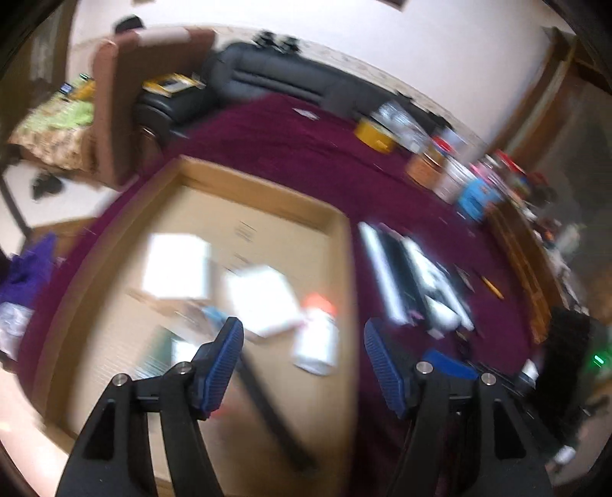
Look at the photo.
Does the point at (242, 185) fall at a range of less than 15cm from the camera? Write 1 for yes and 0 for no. 0
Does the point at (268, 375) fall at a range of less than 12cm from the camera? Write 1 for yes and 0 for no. 0
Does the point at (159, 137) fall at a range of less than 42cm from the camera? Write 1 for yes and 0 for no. 0
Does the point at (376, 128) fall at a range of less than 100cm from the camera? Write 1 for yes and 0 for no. 1
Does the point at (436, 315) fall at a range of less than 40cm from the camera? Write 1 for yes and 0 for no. 1
